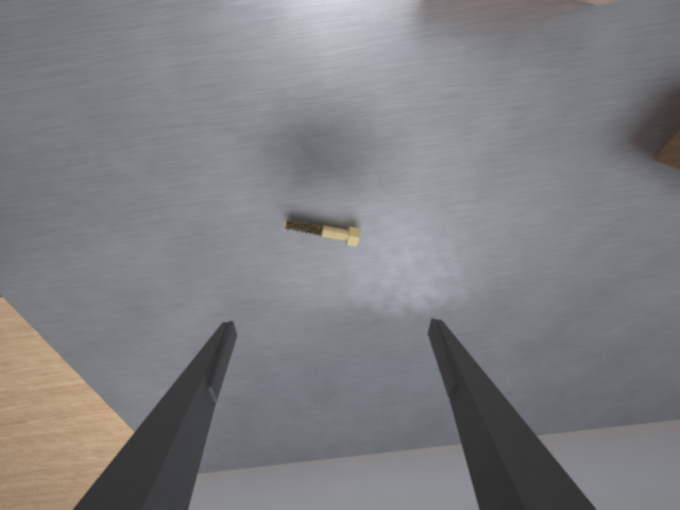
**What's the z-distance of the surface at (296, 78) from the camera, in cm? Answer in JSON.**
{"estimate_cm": 16.4}

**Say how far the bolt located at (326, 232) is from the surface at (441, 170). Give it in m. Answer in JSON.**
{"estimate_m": 0.084}

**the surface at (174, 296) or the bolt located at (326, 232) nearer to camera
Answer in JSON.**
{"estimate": "bolt located at (326, 232)"}

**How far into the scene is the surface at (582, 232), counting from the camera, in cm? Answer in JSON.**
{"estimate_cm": 22.7}

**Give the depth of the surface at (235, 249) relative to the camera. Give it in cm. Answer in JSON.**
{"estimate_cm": 22.0}

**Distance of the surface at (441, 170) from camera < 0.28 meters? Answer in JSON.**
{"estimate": true}

